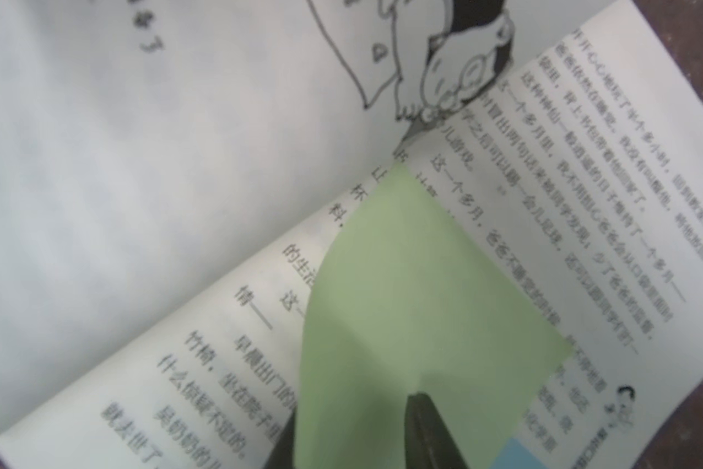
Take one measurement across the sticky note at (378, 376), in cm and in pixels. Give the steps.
Real size ≈ 6.8 cm
Edges: (294, 456), (496, 266)
Size in pixels = √((496 − 294)² + (456 − 266)²) = 277 px
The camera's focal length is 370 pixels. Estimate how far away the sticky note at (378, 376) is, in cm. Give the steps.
Depth = focal length × real size / size in pixels = 370 × 6.8 / 277 = 9.1 cm
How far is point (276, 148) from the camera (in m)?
0.068
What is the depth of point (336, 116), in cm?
7.0
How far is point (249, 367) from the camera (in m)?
0.093
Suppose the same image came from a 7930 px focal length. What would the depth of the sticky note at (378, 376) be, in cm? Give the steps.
Depth = focal length × real size / size in pixels = 7930 × 6.8 / 277 = 194.7 cm
